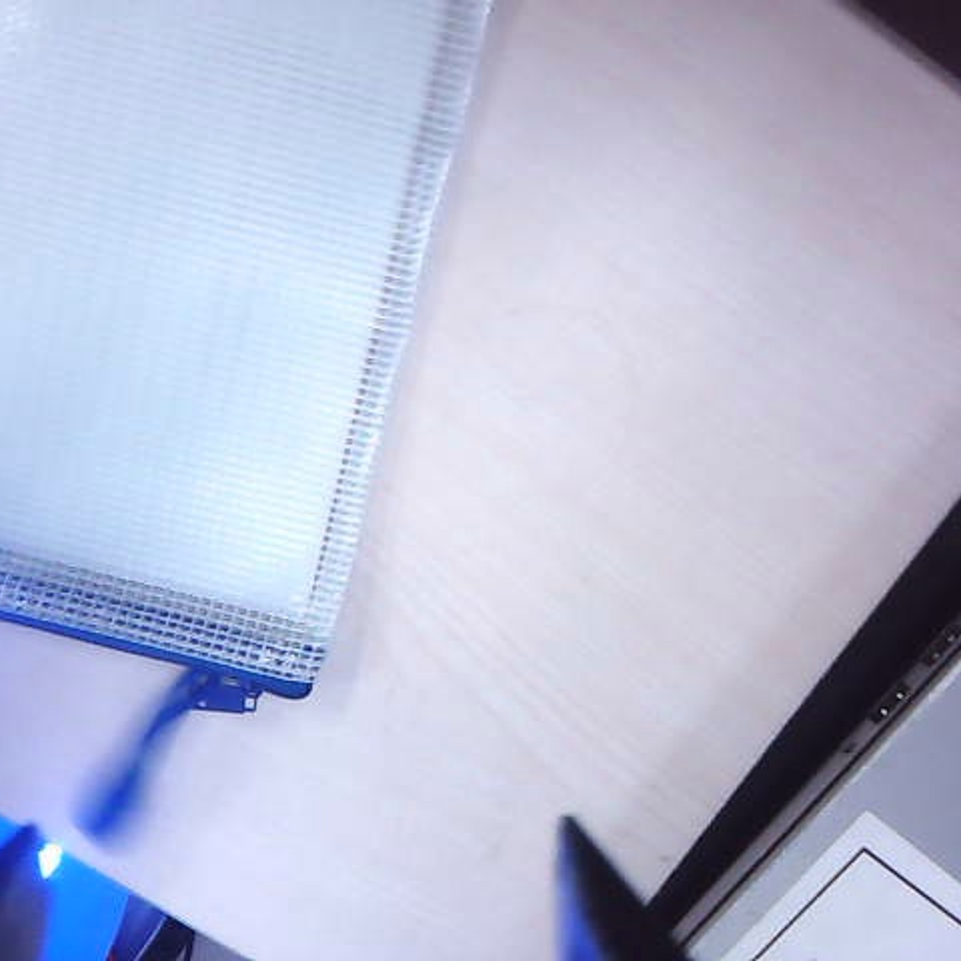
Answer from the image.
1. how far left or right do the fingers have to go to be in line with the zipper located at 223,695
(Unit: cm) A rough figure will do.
left 4 centimetres
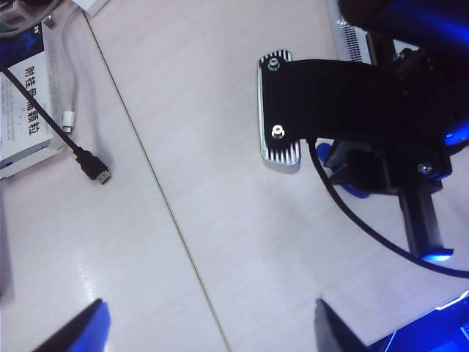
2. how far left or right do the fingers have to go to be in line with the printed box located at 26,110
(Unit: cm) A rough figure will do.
left 24 centimetres
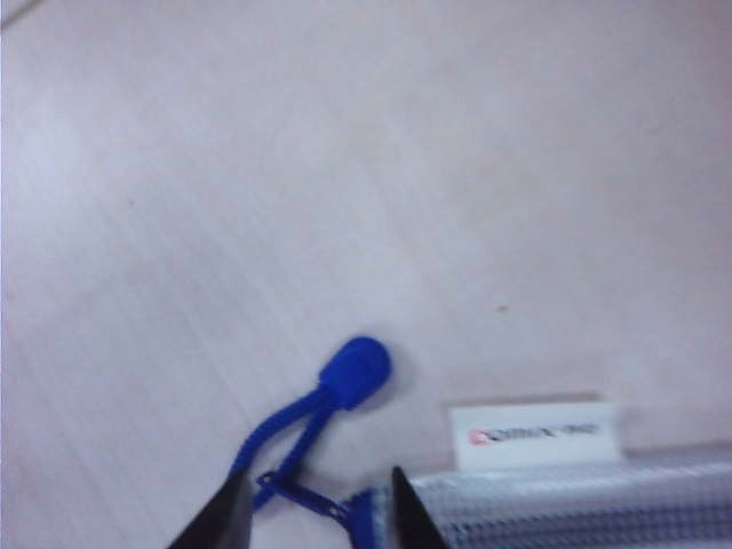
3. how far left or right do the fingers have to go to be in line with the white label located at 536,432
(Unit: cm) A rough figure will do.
right 5 centimetres
